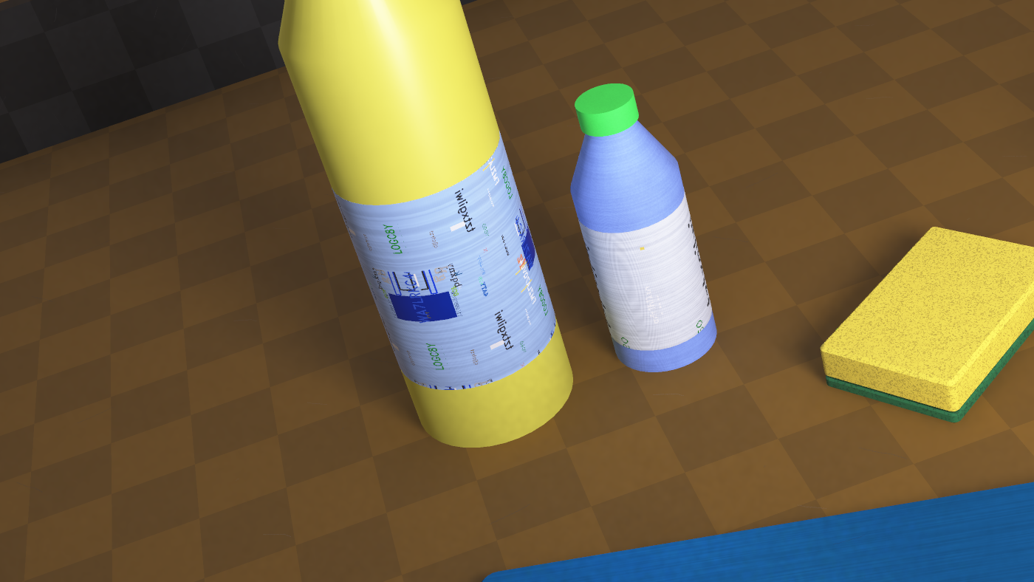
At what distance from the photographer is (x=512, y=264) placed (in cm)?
78.2

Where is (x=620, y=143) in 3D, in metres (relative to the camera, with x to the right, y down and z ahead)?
(0.052, -0.073, 0.777)

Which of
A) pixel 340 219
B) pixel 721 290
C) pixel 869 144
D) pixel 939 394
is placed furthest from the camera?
pixel 340 219

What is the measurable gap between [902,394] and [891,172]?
22.1 cm

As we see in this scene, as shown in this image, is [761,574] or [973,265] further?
[973,265]

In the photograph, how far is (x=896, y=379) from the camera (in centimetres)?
75.6

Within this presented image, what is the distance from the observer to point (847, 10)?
1.13m

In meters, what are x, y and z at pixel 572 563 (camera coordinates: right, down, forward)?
(0.026, 0.126, 0.720)

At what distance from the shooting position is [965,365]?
2.434 feet

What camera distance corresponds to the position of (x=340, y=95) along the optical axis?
71.3cm

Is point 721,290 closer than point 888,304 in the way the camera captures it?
No

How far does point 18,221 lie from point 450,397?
0.53m

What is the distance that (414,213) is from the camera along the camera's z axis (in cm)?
74.5

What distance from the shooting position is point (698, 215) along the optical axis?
3.138 ft

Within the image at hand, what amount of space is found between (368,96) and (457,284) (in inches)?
4.35

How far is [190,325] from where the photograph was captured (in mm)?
1005

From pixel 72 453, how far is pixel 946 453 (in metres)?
0.50
